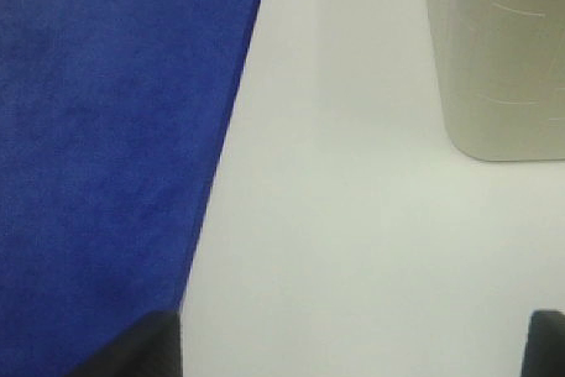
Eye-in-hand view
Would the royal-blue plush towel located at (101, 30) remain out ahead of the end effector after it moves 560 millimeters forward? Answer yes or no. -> no
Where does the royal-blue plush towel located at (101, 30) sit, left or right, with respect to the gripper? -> For the royal-blue plush towel located at (101, 30), it's left.
